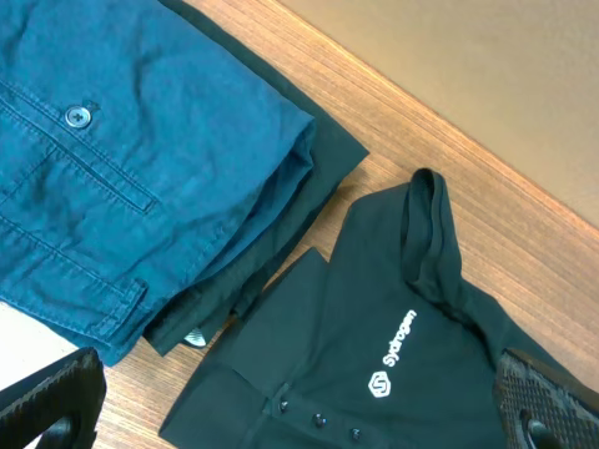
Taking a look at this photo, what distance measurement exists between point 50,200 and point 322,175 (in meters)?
0.214

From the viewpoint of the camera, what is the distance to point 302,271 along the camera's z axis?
1.258 feet

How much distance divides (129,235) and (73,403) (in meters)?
0.202

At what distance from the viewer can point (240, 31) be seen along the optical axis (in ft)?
1.486

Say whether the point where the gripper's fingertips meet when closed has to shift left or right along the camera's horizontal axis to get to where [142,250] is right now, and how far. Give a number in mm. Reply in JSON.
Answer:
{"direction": "left", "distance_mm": 104}

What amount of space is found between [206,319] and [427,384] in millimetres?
237

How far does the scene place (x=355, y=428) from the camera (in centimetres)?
37.0

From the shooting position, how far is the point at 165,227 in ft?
0.910

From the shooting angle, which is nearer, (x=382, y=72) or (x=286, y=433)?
(x=286, y=433)

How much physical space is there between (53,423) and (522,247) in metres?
0.520

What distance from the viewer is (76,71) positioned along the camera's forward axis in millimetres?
272

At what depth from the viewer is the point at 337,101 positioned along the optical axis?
1.530 feet

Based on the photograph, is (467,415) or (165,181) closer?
(165,181)

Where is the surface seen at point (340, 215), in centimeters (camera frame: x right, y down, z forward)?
(4.3, -1.0, 43.0)

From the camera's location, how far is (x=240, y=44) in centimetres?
37.5

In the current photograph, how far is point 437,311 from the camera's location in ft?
1.414

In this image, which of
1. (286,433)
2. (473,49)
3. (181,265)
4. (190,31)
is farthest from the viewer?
(473,49)

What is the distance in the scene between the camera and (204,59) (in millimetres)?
306

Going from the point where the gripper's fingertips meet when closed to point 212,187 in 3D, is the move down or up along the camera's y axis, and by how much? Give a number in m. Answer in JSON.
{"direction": "up", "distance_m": 0.060}

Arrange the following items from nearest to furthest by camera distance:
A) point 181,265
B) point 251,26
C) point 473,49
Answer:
point 181,265, point 473,49, point 251,26

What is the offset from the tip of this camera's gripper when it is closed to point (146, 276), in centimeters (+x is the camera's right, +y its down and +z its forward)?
(-10.1, 0.0, 17.4)

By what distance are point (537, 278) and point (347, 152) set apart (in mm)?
289

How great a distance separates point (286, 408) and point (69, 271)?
0.689 ft

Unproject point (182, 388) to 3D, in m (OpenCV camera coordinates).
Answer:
(-0.099, 0.139, 0.343)

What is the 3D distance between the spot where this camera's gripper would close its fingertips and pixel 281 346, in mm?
276

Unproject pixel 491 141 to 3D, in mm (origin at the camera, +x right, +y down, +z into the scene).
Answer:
(237, -103, 498)

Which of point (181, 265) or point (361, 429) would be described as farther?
point (361, 429)
